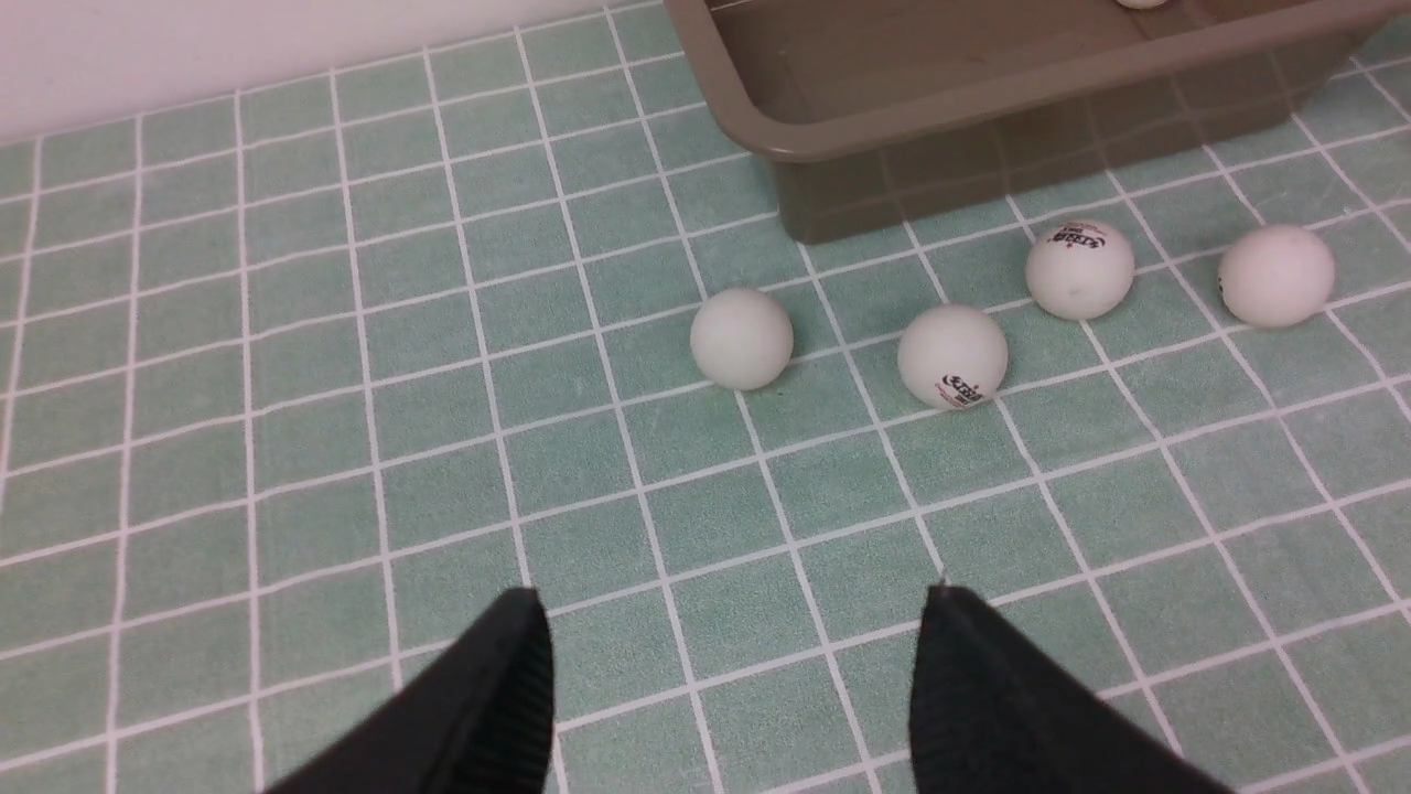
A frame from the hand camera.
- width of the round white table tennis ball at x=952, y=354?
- About 40 mm.
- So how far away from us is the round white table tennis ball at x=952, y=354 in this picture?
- About 362 mm.
